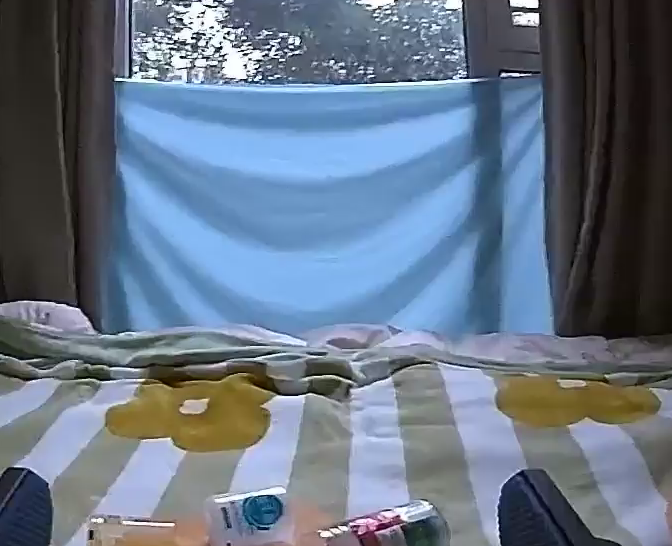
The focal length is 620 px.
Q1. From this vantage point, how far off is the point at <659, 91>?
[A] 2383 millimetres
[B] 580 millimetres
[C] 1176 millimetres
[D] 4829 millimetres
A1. [C]

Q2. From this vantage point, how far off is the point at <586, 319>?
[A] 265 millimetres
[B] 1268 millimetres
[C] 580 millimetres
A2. [B]

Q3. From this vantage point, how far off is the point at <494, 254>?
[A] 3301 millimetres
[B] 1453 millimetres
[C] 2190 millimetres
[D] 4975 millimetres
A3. [B]

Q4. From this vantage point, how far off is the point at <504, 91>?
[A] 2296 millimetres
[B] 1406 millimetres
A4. [B]

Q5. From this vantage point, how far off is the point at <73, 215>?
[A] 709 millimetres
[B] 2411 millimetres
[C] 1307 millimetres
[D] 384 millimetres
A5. [C]

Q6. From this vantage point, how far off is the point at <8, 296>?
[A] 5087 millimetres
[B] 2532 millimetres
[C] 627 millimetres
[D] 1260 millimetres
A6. [D]

